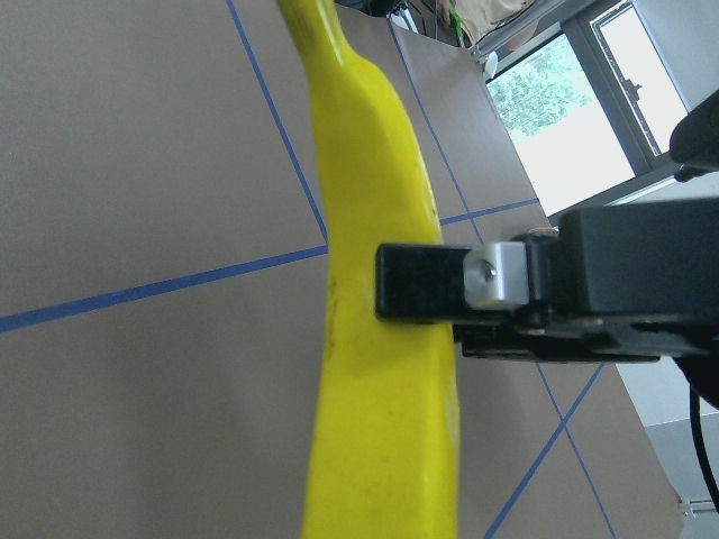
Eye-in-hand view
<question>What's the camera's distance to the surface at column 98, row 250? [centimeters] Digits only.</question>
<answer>41.2</answer>
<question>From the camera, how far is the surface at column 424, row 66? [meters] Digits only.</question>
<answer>1.037</answer>
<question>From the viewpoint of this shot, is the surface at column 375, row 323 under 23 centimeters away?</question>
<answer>Yes.</answer>
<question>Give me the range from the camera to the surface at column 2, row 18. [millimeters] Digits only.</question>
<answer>422</answer>
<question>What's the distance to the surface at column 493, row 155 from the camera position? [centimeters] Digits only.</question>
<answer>114.3</answer>
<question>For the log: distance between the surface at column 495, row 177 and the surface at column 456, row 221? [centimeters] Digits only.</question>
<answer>27.0</answer>
